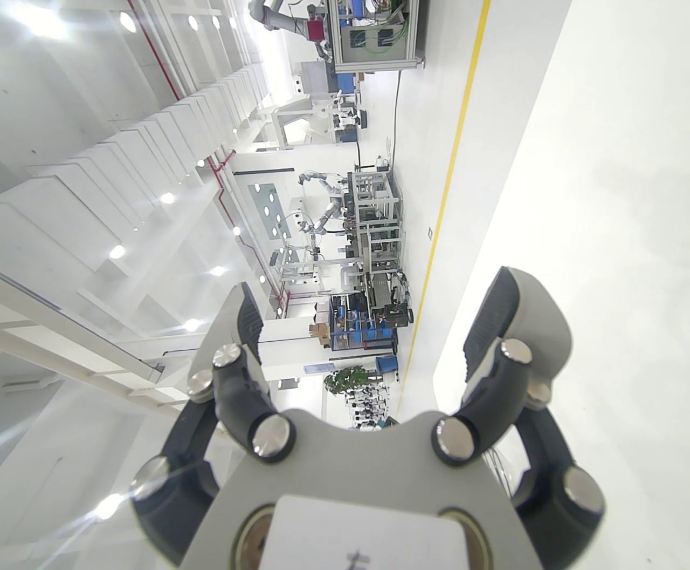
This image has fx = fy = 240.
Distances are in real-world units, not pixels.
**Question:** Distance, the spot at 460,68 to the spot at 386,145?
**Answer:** 2.98 m.

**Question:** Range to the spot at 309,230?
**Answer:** 4.29 m.

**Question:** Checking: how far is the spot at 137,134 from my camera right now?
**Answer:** 3.46 m.

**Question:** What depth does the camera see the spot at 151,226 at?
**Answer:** 4.48 m.

